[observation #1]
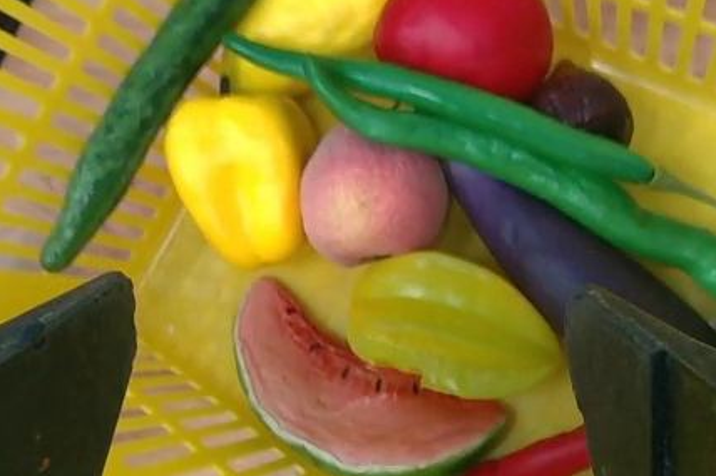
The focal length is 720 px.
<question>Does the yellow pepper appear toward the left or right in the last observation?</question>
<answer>left</answer>
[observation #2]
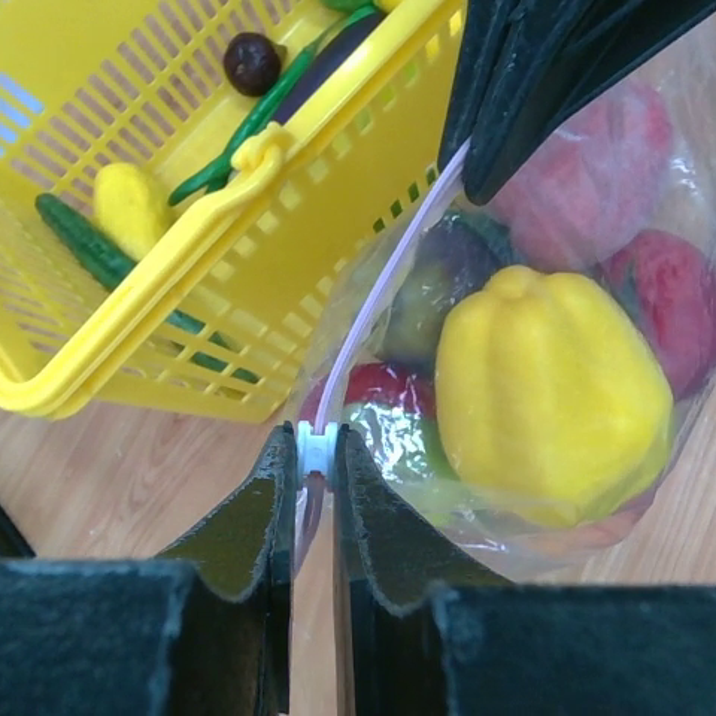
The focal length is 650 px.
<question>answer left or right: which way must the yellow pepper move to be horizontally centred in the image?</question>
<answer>left</answer>
